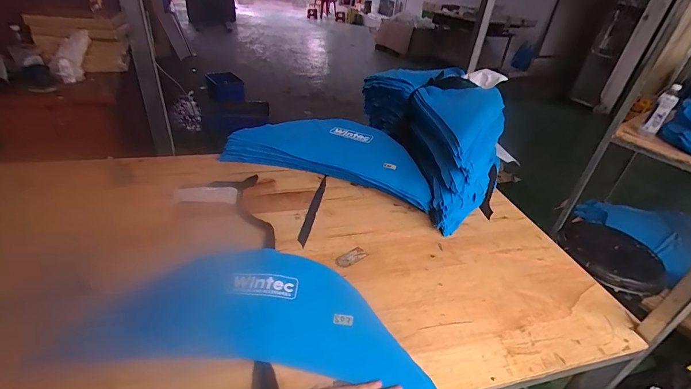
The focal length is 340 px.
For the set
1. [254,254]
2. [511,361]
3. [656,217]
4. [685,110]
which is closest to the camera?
[511,361]

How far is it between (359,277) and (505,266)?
12.99 inches

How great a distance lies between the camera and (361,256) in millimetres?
740

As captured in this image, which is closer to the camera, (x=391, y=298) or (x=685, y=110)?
(x=391, y=298)

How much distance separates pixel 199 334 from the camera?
2.025 ft

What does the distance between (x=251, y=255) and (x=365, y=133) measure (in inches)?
21.01

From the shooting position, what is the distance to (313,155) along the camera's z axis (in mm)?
984

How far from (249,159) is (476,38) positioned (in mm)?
747

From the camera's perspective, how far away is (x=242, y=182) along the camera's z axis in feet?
3.07

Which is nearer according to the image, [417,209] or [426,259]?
[426,259]

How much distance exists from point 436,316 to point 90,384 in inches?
21.33

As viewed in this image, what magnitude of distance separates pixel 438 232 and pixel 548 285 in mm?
250

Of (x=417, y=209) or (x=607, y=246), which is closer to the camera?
(x=417, y=209)

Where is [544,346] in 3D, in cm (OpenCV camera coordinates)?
(34.8, 26.6, 59.5)

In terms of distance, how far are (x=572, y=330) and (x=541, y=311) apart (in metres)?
0.06

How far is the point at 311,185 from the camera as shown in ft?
3.08

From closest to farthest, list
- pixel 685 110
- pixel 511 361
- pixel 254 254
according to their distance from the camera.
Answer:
pixel 511 361 → pixel 254 254 → pixel 685 110

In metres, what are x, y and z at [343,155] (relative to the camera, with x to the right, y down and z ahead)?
(-0.006, -0.114, 1.004)

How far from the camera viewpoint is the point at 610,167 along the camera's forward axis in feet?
7.10

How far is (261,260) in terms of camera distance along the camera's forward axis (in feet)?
2.18

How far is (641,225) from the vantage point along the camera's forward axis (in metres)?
1.84

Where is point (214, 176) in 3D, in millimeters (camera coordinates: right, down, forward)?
(-362, -50, 939)

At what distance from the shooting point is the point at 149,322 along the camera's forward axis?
0.60 meters
